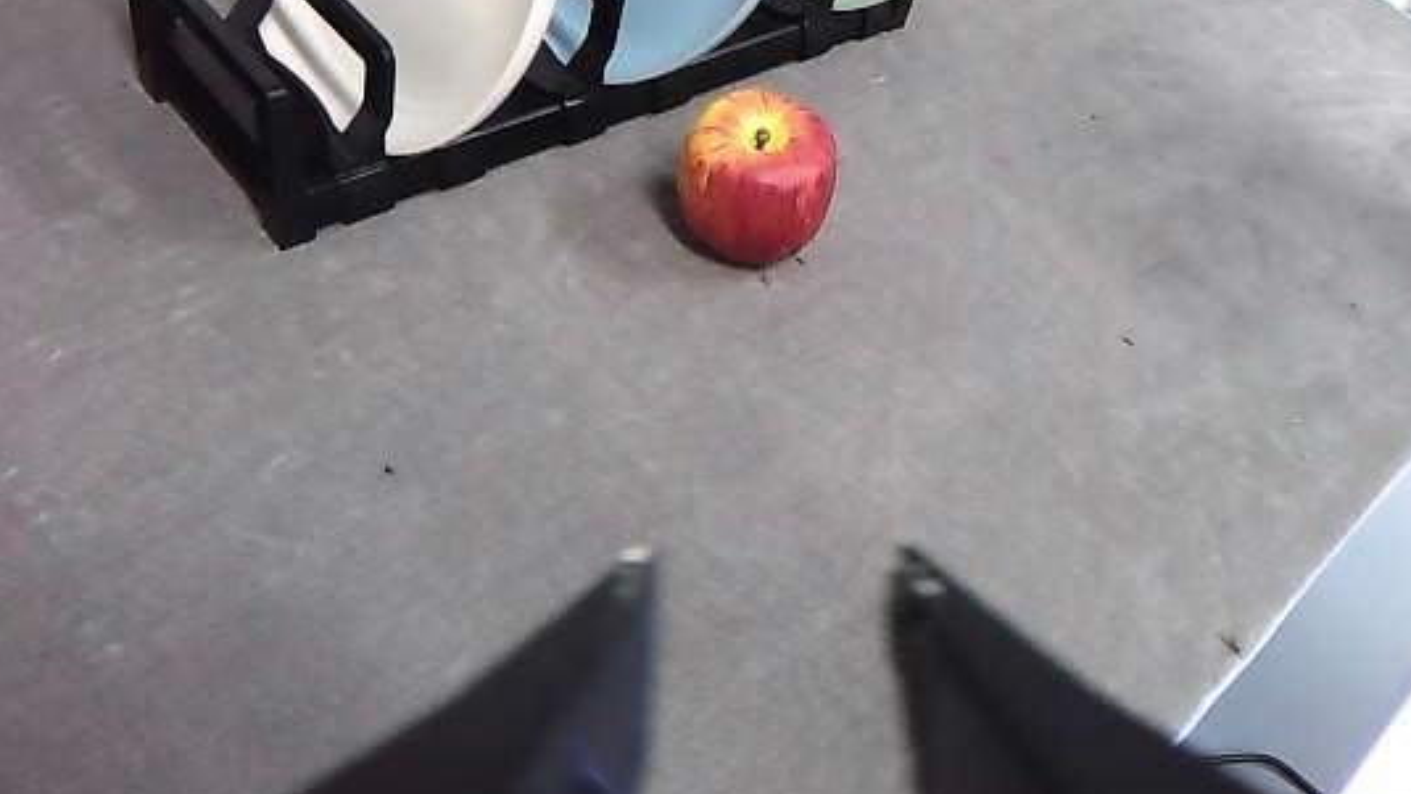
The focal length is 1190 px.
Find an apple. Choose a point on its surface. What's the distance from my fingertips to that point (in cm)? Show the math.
Where the fingertips would meet: at (775, 589), depth ≈ 13.3 cm
Apple: at (760, 154), depth ≈ 51.2 cm
Forward = object depth - fingertip depth = 51.2 - 13.3 = 37.9 cm
Right of the fingertips ≈ -0.7 cm
Down from the fingertips ≈ -11.0 cm
Total distance = √(forward² + right² + down²) = √(37.9² + (-0.7)² + (-11.0)²) = 39.5 cm
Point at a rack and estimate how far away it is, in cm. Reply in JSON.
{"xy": [309, 172], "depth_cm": 48.8}
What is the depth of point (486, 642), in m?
0.400
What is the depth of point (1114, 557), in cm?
49.2
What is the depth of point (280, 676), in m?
0.377
